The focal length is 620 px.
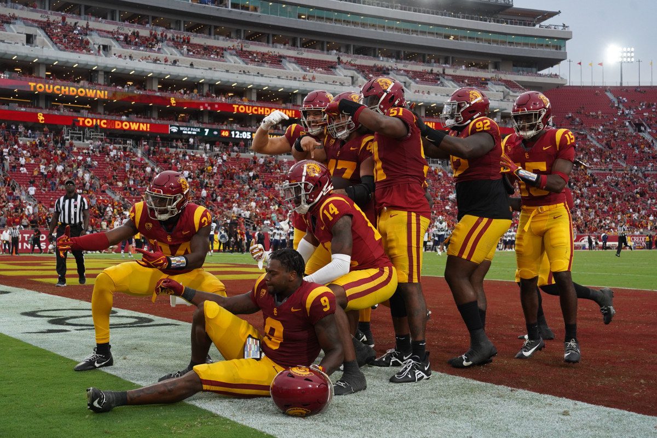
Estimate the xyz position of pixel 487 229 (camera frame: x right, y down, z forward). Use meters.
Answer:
(1.39, 0.09, 5.45)

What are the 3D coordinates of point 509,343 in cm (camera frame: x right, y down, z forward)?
(183, 126, 631)

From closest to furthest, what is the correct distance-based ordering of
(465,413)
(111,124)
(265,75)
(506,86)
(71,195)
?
(465,413) → (71,195) → (111,124) → (265,75) → (506,86)

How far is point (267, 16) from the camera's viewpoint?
55.5 metres

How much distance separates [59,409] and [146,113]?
47363 mm

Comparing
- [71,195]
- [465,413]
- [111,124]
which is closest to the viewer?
[465,413]

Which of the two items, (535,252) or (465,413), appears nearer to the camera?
(465,413)

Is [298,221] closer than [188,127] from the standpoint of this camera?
Yes

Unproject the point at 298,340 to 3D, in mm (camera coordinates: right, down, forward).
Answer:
(-193, 786, 4051)

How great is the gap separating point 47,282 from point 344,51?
52.5 m

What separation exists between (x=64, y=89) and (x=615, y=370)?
141ft

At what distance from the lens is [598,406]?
3885 mm

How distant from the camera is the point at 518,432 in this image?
3377 mm

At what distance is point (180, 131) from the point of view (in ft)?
147

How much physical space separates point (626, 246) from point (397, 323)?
3836 centimetres

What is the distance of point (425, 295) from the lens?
36.7 feet

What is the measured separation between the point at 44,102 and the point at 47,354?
4242cm

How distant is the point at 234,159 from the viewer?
42.3m

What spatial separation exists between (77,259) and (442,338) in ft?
26.3

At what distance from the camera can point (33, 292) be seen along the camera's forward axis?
10477mm

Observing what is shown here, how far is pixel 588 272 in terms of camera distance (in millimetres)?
16969

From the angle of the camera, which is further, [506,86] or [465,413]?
[506,86]

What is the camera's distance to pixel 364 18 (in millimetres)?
60875
